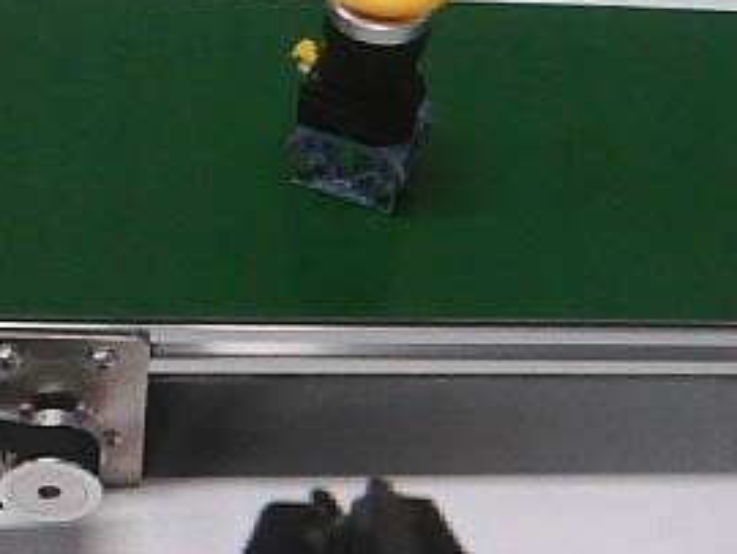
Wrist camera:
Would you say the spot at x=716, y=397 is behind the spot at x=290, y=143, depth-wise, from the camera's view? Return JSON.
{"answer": true}

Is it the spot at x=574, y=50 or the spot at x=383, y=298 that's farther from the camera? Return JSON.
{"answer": "spot at x=574, y=50"}

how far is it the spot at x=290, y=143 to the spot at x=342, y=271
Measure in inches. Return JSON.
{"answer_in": 1.7}

